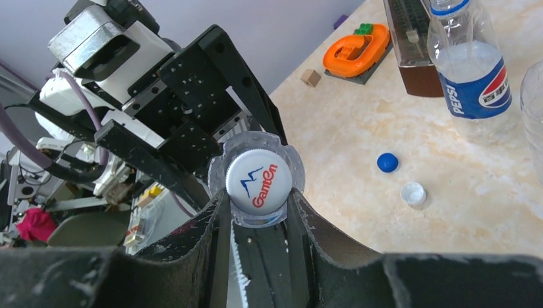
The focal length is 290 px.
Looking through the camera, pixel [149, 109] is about twenty-three centimetres away.
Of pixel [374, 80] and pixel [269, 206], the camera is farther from pixel [374, 80].
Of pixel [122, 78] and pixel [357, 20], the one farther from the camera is pixel [357, 20].
